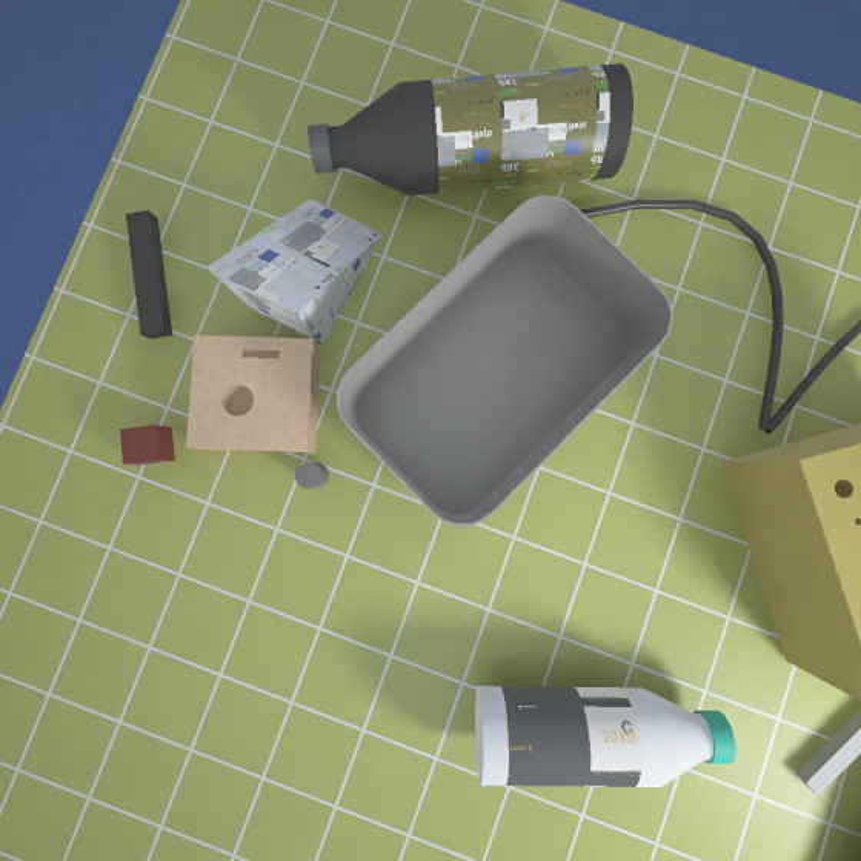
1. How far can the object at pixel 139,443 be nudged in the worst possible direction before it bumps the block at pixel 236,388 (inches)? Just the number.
0.8
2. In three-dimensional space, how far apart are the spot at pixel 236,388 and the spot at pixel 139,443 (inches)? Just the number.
2.9
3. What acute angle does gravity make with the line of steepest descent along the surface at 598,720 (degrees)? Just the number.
47
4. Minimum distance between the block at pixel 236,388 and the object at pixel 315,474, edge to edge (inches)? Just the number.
0.3
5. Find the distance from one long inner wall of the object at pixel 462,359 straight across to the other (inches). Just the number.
4.7
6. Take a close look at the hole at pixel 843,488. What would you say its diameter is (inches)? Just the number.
0.4
